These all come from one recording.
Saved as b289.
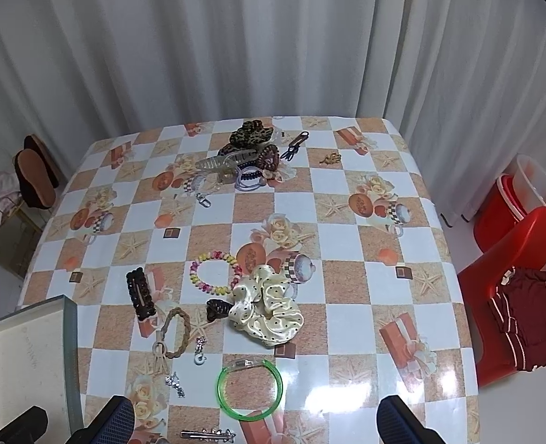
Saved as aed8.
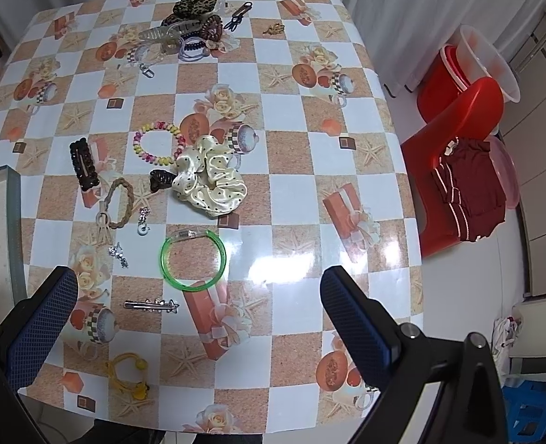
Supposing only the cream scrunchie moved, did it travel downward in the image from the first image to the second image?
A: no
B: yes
A: no
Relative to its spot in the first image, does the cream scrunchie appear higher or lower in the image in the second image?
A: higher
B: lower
A: higher
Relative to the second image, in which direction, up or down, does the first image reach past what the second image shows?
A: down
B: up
B: up
